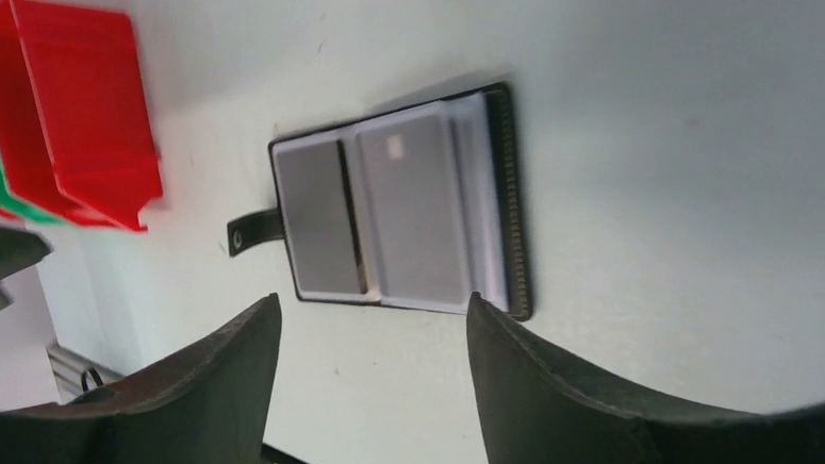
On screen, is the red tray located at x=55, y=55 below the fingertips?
No.
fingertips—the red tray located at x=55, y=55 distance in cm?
About 31.8 centimetres from the red tray located at x=55, y=55.
